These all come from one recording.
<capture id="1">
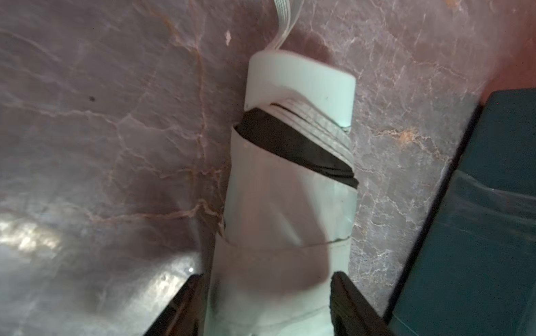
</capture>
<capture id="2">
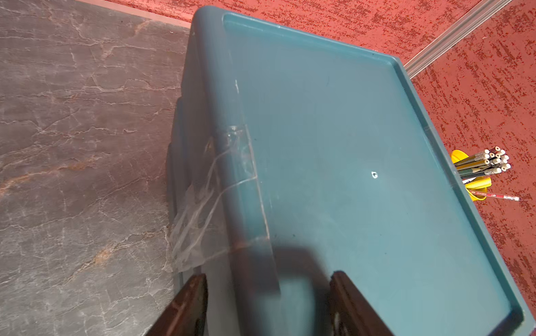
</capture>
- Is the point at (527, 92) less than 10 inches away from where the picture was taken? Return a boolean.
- false
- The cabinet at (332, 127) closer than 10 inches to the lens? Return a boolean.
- true
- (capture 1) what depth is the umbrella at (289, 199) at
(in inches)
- about 3.5 inches
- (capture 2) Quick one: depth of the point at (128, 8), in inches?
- about 14.3 inches
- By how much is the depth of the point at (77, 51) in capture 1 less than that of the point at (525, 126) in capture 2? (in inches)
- 17.0 inches
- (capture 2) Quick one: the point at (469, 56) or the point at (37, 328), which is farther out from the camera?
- the point at (469, 56)
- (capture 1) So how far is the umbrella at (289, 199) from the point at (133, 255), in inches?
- about 2.8 inches
